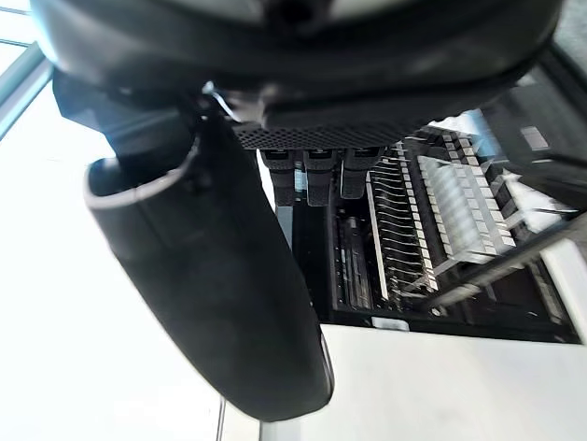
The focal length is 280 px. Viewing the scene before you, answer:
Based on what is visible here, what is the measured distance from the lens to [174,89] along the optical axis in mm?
48

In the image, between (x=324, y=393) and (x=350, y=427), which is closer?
(x=324, y=393)

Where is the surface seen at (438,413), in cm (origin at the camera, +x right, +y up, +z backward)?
(20.3, -27.2, -39.1)

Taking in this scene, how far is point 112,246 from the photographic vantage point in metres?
0.05

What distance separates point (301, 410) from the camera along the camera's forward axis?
7.6 centimetres

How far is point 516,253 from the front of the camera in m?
0.34

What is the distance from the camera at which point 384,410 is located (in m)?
0.38

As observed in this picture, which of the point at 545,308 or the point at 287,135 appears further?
the point at 545,308

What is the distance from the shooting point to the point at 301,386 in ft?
0.24

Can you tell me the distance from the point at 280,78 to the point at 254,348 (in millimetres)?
55

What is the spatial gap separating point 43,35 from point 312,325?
0.258ft

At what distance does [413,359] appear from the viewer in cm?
43.1

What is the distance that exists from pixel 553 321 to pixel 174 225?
2.447ft

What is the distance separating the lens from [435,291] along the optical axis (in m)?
0.46

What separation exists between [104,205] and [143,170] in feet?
0.04

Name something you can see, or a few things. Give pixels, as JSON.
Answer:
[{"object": "rack", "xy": [442, 221]}]

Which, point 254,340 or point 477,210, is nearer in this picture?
point 254,340

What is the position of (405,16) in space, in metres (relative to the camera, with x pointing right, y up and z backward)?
(0.016, 0.029, -0.040)
